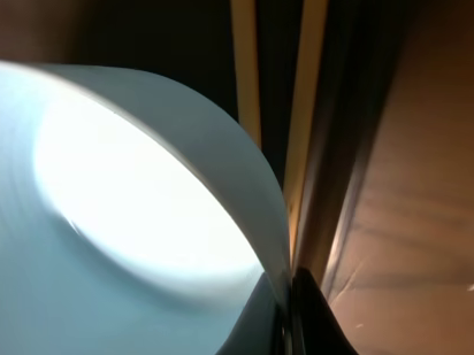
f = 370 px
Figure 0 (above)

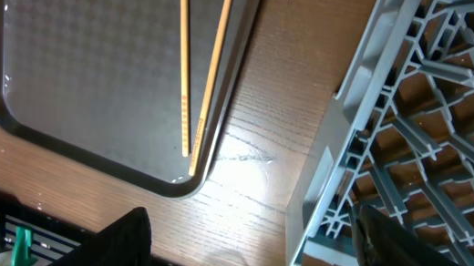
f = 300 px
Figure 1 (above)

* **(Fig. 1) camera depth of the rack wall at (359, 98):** 8.1 inches
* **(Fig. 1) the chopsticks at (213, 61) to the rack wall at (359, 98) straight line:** 6.3 inches
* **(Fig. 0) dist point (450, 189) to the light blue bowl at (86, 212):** 5.4 inches
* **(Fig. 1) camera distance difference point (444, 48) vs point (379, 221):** 6.4 inches
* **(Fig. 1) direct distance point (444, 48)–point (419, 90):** 1.7 inches
